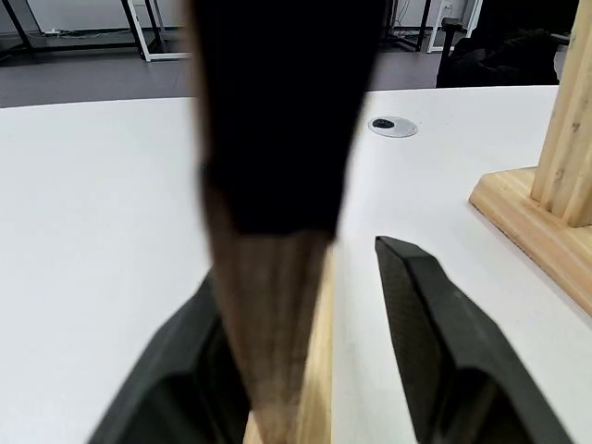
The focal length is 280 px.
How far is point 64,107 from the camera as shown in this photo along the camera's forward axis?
1.291ft

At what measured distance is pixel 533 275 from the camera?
202 mm

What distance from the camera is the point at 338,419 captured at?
0.133m

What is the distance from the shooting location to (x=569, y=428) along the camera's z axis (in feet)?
0.443

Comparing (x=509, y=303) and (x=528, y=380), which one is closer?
(x=528, y=380)

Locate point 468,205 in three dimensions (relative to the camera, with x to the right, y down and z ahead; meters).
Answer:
(0.150, -0.029, 0.260)

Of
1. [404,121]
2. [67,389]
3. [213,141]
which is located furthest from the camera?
[404,121]

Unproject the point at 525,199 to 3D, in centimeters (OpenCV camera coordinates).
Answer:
(16.9, -2.9, 21.6)

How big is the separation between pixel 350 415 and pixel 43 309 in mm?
201

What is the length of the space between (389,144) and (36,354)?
0.367m

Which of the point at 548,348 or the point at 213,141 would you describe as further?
the point at 548,348

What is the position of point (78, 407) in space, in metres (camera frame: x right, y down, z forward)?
(-0.117, 0.087, 0.142)

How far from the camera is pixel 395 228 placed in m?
0.241

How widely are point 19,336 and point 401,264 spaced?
8.90 inches

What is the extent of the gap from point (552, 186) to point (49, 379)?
335 millimetres

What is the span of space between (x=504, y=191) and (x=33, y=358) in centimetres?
34.0

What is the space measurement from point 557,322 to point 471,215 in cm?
10.5

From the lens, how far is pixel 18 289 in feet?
0.625

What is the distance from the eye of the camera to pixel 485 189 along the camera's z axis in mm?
240

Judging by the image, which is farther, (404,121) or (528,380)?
(404,121)

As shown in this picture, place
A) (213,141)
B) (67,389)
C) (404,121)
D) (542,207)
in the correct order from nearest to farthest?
(213,141) → (67,389) → (542,207) → (404,121)

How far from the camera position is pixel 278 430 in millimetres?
69

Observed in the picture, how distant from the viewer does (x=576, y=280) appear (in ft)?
0.602
